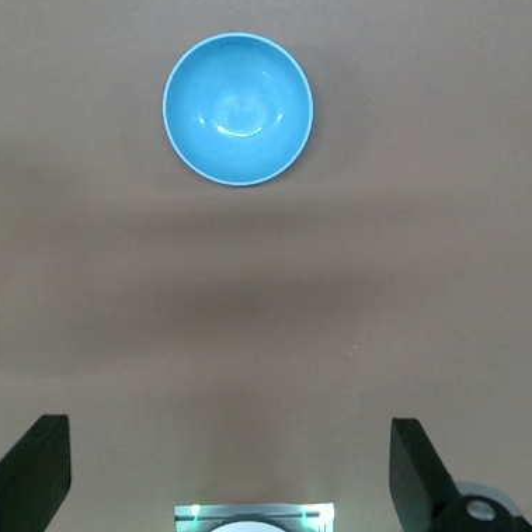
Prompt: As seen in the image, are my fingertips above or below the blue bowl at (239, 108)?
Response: below

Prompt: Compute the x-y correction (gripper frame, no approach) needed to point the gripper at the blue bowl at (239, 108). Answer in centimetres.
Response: 1.7 cm to the left and 14.1 cm up

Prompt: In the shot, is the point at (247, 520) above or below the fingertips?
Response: below

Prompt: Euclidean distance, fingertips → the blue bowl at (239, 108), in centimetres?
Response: approx. 40.3 cm

